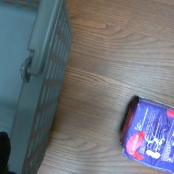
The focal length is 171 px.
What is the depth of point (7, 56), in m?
0.415
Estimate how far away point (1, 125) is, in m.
0.410
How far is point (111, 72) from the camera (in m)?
0.412
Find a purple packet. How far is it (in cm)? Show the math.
Position in the image: (156, 134)
Edges: (144, 164), (162, 104)
Apparent size = √((162 − 144)² + (164 − 104)²) = 63 px
Actual size ≈ 13.0 cm
Distance from the camera = focal length × actual size / apparent size = 171 × 13.0 / 63 = 35.3 cm
